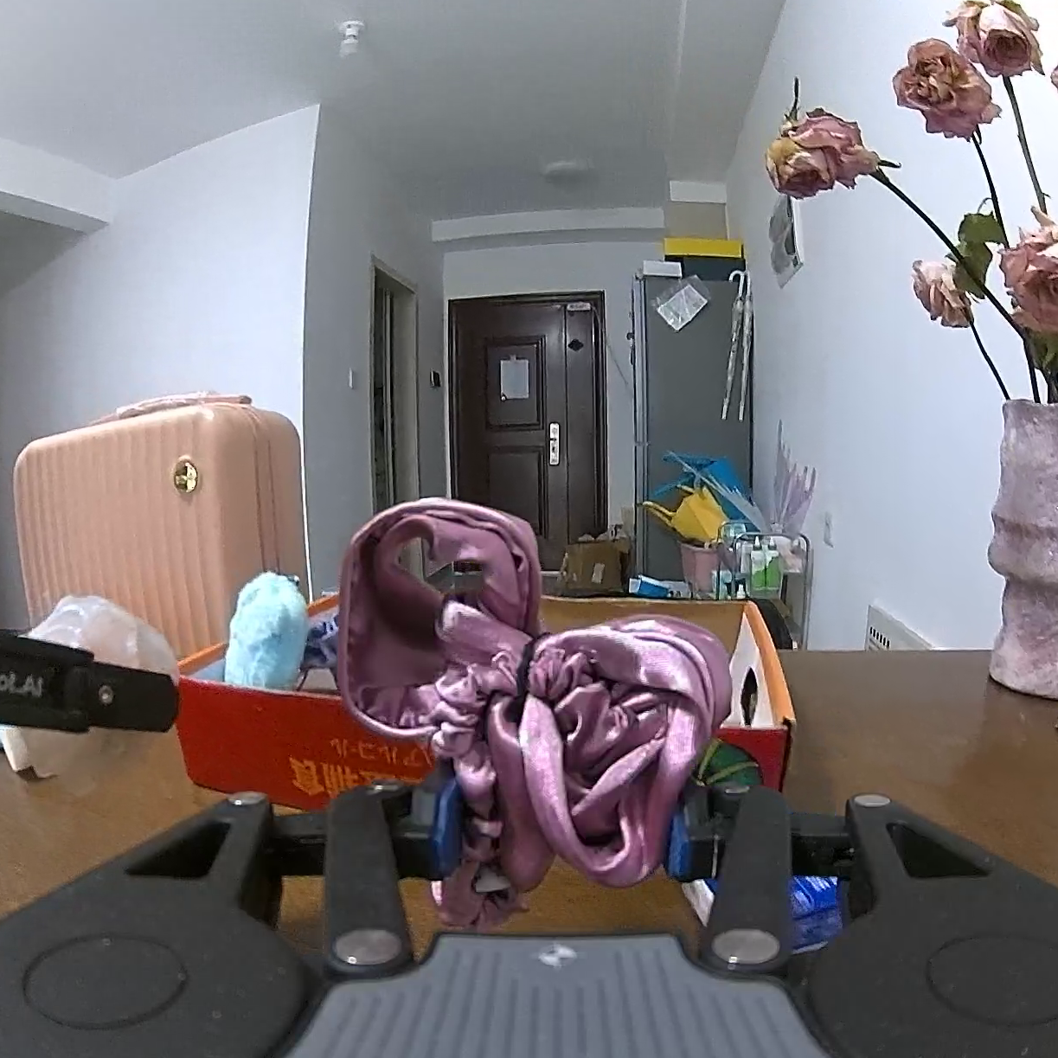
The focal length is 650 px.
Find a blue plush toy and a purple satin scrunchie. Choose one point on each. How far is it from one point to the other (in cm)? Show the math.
Blue plush toy: at (266, 644), depth ≈ 31.3 cm
Purple satin scrunchie: at (580, 772), depth ≈ 11.4 cm
Difference across the image ≈ 15.7 cm
Depth difference = 31.3 - 11.4 = 19.9 cm
Straight-line distance = √(difference across the image² + depth difference²) = √(15.7² + 19.9²) = 25.3 cm
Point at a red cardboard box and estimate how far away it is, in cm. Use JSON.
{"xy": [296, 748], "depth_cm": 29.8}
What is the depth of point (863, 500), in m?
1.453
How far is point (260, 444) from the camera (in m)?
0.504
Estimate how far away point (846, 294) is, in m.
1.440
